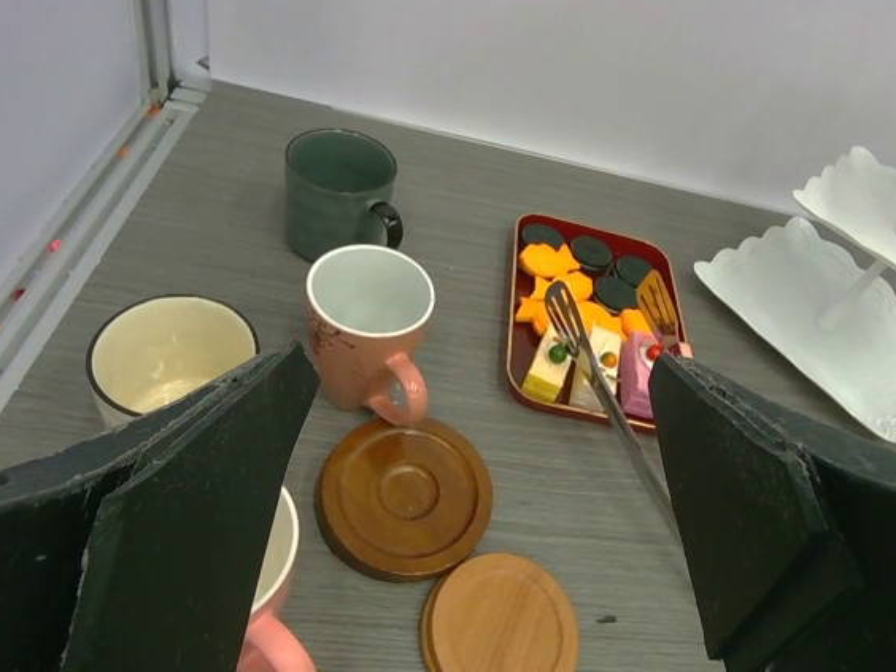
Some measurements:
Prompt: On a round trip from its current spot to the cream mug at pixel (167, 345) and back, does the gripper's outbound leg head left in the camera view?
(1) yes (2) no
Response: 1

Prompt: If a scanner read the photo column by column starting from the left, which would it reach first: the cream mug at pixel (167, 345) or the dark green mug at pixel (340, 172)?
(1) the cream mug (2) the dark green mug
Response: 1

